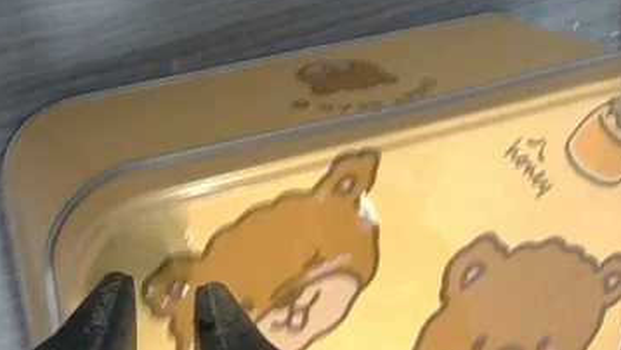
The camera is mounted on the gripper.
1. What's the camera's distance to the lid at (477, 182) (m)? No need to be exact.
0.19 metres.
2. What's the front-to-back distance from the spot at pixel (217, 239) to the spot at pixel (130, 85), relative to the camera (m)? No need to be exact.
0.04 metres.
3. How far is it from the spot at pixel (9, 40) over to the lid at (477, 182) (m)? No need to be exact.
0.12 metres.
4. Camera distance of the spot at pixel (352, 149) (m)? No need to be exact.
0.17 metres.
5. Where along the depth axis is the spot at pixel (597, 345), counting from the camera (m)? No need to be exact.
0.26 metres.
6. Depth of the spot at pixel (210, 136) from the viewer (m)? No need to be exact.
0.17 metres.
